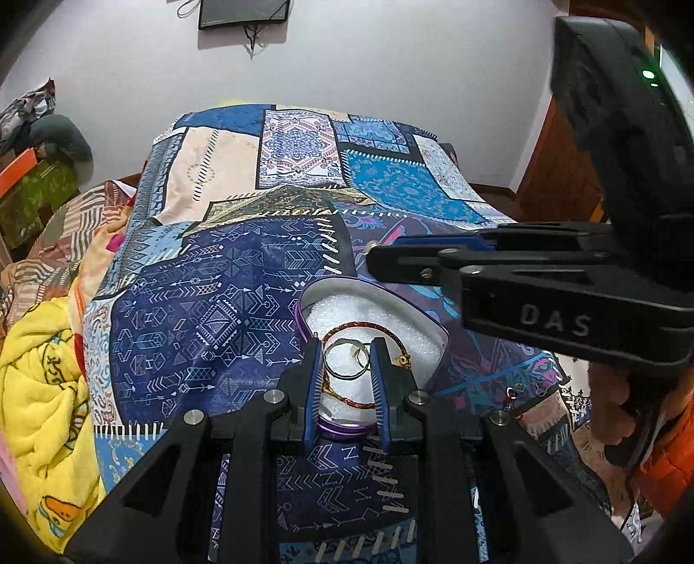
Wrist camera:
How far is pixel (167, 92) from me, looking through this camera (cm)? Pixel (167, 92) sits about 80.6 cm away.
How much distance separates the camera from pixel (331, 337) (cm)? Estimated at 16.4 cm.
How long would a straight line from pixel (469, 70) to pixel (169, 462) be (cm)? That's roughly 185.6 cm.
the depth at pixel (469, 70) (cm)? Pixel (469, 70) sits about 111.1 cm away.
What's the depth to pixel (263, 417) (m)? Roughly 0.068 m.
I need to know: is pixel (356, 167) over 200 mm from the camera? Yes
